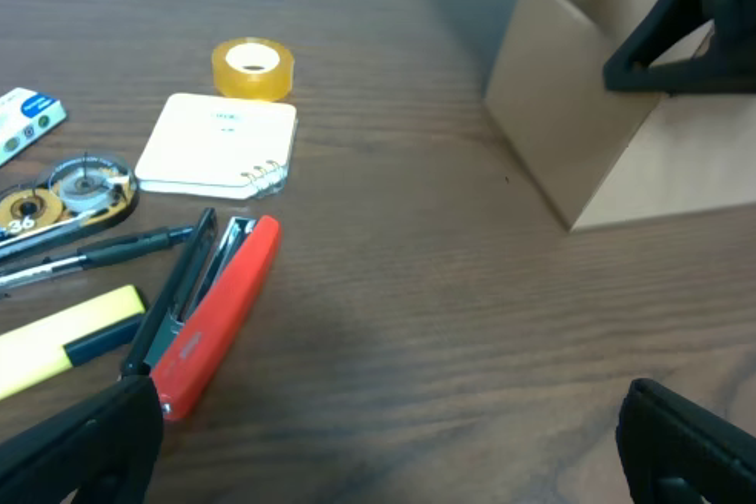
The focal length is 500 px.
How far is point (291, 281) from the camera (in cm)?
25.5
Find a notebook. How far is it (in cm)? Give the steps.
Pixel: (217, 151)
Opposite edges: (149, 140), (290, 153)
Size in the image = sqrt((290 - 149)^2 + (153 - 140)^2) = 142 px
Physical size: about 8.0 cm
Distance = focal length * physical size / size in the image = 500 * 8.0 / 142 = 28.2 cm
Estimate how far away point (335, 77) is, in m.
0.378
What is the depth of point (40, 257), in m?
0.241
